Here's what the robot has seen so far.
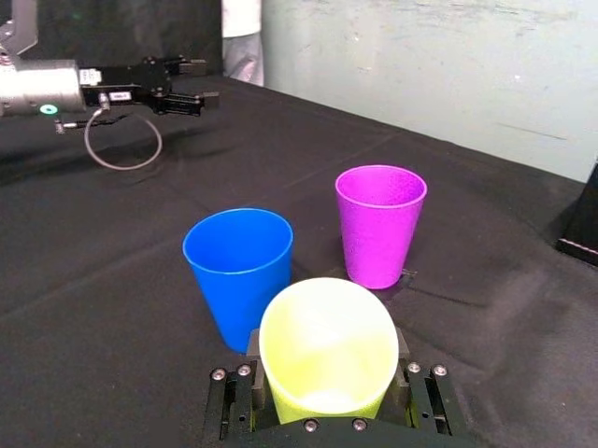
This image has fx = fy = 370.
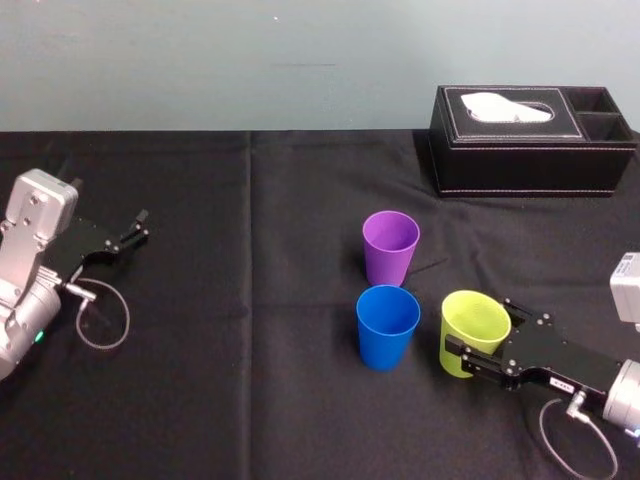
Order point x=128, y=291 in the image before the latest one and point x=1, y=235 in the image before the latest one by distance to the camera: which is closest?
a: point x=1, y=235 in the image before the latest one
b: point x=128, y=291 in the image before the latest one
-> b
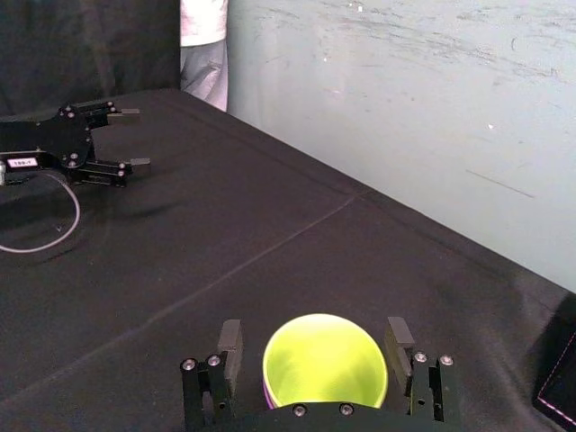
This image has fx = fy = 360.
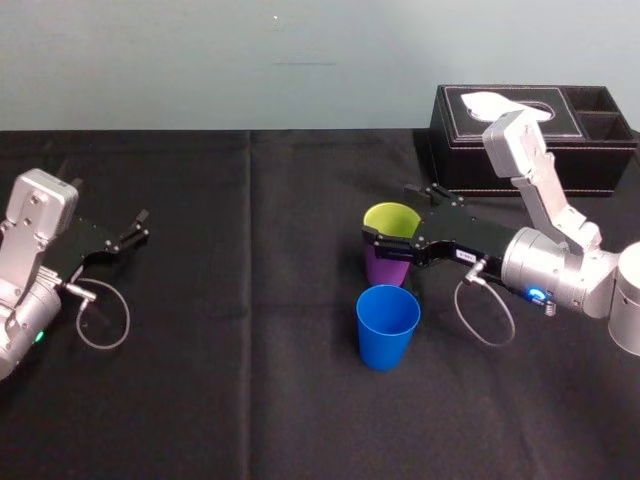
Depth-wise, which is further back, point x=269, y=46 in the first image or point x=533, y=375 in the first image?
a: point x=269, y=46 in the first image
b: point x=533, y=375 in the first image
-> a
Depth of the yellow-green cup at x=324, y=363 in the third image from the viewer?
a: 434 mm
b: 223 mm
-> b
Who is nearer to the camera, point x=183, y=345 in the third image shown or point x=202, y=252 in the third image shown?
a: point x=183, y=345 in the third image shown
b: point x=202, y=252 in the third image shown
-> a
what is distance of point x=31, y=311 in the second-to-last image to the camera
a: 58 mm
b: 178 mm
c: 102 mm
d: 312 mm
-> d
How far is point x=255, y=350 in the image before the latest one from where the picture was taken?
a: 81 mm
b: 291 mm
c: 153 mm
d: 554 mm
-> b
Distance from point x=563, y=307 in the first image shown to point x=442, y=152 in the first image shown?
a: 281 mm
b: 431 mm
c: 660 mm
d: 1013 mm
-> a
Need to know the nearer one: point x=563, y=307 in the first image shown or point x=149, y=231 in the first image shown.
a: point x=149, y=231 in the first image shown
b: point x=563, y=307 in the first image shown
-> b
